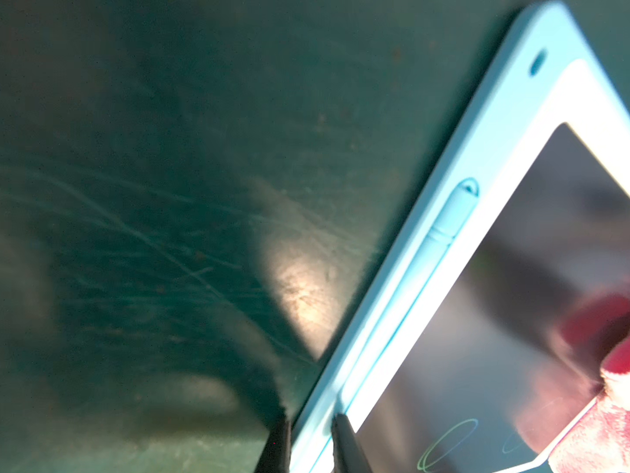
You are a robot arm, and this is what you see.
> Give me the in-plane correction for aiming the gripper at the pink cloth at pixel [599, 445]. I need it in m. Roughly is fine.
right by 0.22 and down by 0.15
> Give me the in-plane correction for aiming the gripper at the white-framed tablet at pixel [547, 142]. I need it in m. Roughly is fine.
right by 0.06 and up by 0.07
> Along the approach direction, how far is the pink cloth at pixel [599, 445] past the fingertips, in m? Roughly is fine.
0.07
> Would moving the gripper 0.03 m in its pointing direction leave it still before the white-framed tablet at pixel [547, 142]? True or false?
false
